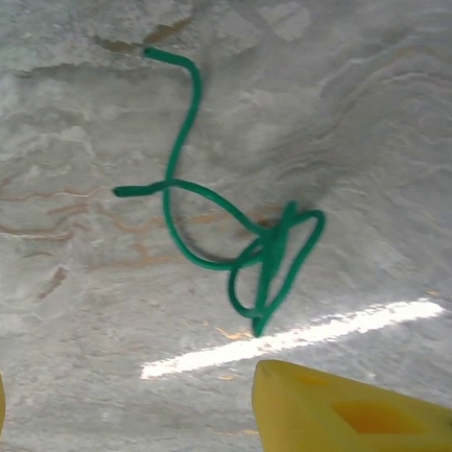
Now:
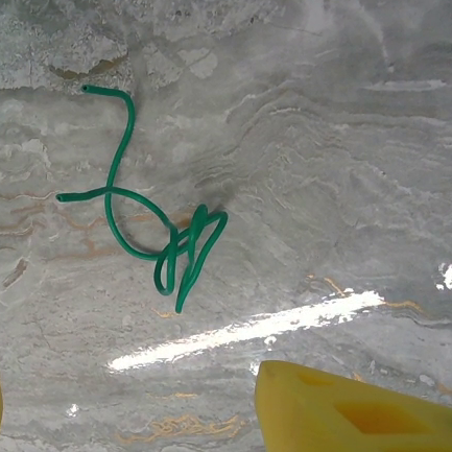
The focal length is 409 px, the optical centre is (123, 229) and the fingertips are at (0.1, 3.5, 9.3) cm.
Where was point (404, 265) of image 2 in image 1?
out of view
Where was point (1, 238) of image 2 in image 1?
[36, 243]
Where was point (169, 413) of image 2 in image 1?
out of view
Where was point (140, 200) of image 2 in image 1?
[209, 196]
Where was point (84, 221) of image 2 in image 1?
[134, 223]
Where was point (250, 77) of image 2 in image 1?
[355, 36]
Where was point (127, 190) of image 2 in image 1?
[193, 183]
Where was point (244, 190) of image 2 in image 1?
[343, 183]
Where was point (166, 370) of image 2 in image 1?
[233, 401]
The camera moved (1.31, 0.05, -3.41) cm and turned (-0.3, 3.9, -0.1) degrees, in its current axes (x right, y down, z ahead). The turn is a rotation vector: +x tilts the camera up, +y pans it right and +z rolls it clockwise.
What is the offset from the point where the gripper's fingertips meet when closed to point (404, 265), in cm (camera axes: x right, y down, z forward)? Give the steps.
In image 1: out of view, so can't triangulate
Depth: about 16.5 cm
Right of the camera: about 11.5 cm
Down from the camera: about 1.5 cm
Offset = (right, down, depth) - fingertips = (11.5, 1.5, 16.5) - (0.1, 3.5, 9.3) = (11.4, -2.0, 7.2) cm
Between the fingers? no
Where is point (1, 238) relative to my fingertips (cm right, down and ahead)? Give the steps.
In image 1: (36, 243)
Lens distortion: small
With the camera's turn undone = (36, 243) rotated by (0.3, -3.9, 0.1) degrees = (6, 241)
Shift in x = 6 - 1 = 5 px, too small to triangulate
Depth: about 23.2 cm
Right of the camera = (x - centre x) * depth / focal length = (1 - 123) * 23.2 / 409 = -6.9 cm
Down from the camera = (y - centre y) * depth / focal length = (238 - 229) * 23.2 / 409 = 0.5 cm
Offset = (right, down, depth) - fingertips = (-6.9, 0.5, 23.2) - (0.1, 3.5, 9.3) = (-7.0, -3.0, 13.9) cm
Between the fingers? no
